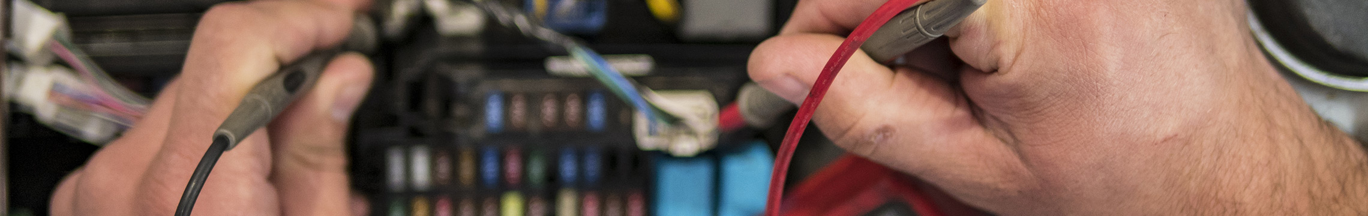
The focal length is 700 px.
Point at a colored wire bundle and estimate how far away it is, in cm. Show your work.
Pixel: (98, 82)
Opposite edges: (48, 42), (141, 115)
Size in pixels = sqrt((141 - 48)^2 + (115 - 42)^2) = 118 px
Physical size ≈ 3.4 cm
Distance = focal length * physical size / size in pixels = 700 * 3.4 / 118 = 20.2 cm
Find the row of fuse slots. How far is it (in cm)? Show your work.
Pixel: (509, 167)
Opposite edges: (386, 170), (643, 167)
Size in pixels = sqrt((643 - 386)^2 + (170 - 167)^2) = 257 px
Physical size ≈ 8.3 cm
Distance = focal length * physical size / size in pixels = 700 * 8.3 / 257 = 22.6 cm
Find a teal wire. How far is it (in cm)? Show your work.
Pixel: (616, 82)
Opposite edges: (569, 47), (668, 120)
Size in pixels = sqrt((668 - 569)^2 + (120 - 47)^2) = 123 px
Physical size ≈ 3.7 cm
Distance = focal length * physical size / size in pixels = 700 * 3.7 / 123 = 21.1 cm
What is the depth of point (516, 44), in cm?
22.0
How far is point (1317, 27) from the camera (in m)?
0.180
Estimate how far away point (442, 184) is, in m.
0.224
